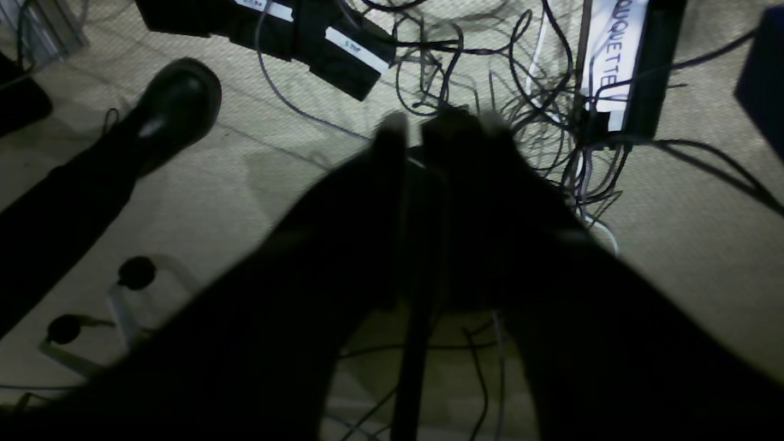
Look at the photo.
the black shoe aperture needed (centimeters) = 11.4
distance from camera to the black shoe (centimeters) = 75.0
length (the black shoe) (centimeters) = 16.3
